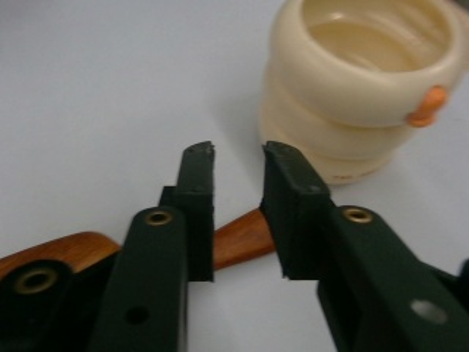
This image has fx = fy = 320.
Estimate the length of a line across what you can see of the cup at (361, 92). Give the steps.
Real size ≈ 10.0 cm
Opposite edges: (263, 92), (452, 92)
Size in the image = 452 − 263 = 189 px
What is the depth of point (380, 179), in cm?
23.3
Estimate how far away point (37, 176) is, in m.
0.232
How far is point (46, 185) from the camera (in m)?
0.229
